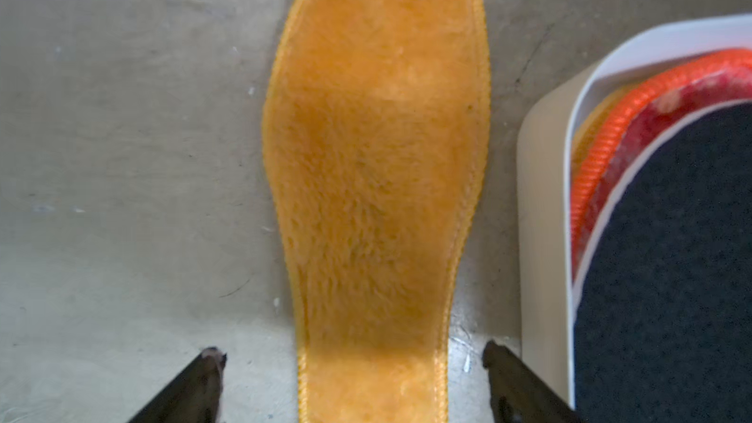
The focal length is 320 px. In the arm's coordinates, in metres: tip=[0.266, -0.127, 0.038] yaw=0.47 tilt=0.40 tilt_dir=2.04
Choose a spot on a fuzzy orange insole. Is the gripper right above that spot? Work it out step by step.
Fuzzy orange insole: pixel (375, 155)
Where the gripper would land: (359, 326)
Error right in the image ≈ 0.006 m
Error up in the image ≈ 0.060 m
Image right, in the arm's axes = (cos(yaw), sin(yaw)) = (cos(0.47), sin(0.47)) = (0.892, 0.453)
Image up, in the arm's axes = (-sin(yaw), cos(yaw)) = (-0.453, 0.892)
Move = error right × image right + error up × image up = 0.006 × (0.892, 0.453) + 0.060 × (-0.453, 0.892) = (-0.022, 0.056) m
New position = tip + move = (0.266, -0.127) + (-0.022, 0.056) = (0.244, -0.071) m
Distance to move = √((-0.022)² + 0.056²) = 0.060 m
Lined up (within 0.02 m)? 0.060 ≥ 0.02, so no
